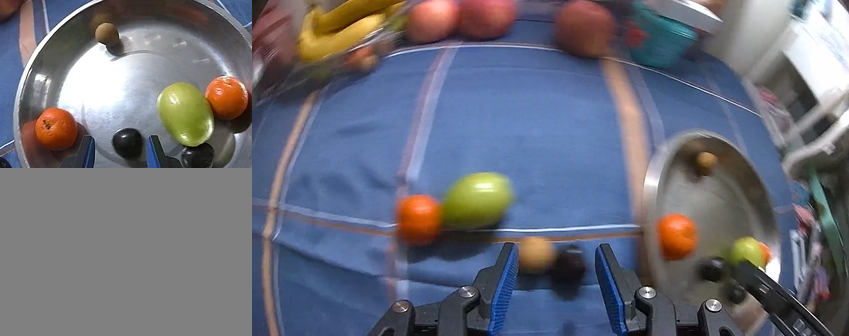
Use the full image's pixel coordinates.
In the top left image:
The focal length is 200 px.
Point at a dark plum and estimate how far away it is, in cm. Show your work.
Pixel: (127, 142)
Endpoints: (115, 151), (142, 136)
Size in the image = √((142 - 115)² + (151 - 136)²) = 31 px
True size ≈ 2.6 cm
Depth = focal length · true size / size in the image = 200 · 2.6 / 31 = 16.8 cm
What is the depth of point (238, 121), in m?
0.145
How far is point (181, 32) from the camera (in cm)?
19.3
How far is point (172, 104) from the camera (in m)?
0.138
